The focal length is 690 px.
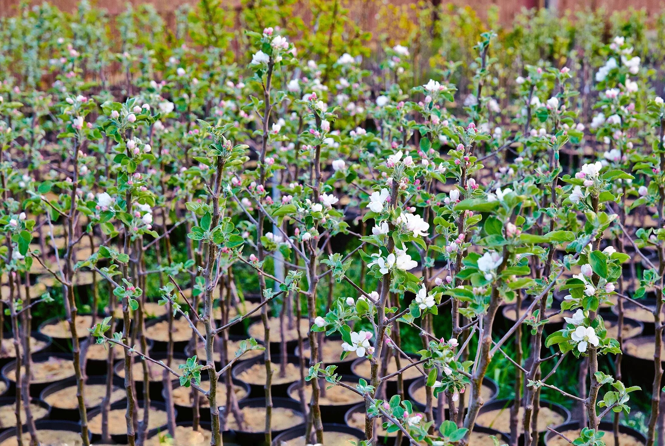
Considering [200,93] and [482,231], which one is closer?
[482,231]

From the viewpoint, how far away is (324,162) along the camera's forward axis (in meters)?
3.94

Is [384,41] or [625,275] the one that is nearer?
[625,275]

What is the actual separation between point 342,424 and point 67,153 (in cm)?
204

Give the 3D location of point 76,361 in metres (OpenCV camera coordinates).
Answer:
(-1.02, 0.55, 2.74)

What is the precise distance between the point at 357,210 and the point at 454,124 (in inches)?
126

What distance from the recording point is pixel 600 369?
12.1 ft

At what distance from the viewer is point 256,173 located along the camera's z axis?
9.47 ft

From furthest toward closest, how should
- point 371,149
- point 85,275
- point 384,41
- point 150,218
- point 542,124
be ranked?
point 384,41 > point 371,149 > point 85,275 > point 542,124 > point 150,218

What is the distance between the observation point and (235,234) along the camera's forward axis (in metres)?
1.94

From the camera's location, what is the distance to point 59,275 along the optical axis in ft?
14.5

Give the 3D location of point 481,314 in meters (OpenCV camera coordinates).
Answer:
(0.32, 0.20, 1.49)

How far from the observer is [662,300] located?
243cm

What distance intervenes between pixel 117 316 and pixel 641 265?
3608 mm

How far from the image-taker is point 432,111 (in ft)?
8.59

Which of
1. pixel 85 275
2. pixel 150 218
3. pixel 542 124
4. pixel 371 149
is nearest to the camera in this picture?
pixel 150 218

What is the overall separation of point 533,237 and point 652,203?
1.41 meters

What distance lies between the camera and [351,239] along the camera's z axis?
18.1 feet

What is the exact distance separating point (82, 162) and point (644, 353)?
300 cm

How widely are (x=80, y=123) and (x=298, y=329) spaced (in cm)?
132

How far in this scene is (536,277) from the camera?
305cm

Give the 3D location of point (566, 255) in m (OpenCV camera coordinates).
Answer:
(0.58, 0.08, 1.71)

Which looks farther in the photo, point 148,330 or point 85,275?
point 85,275
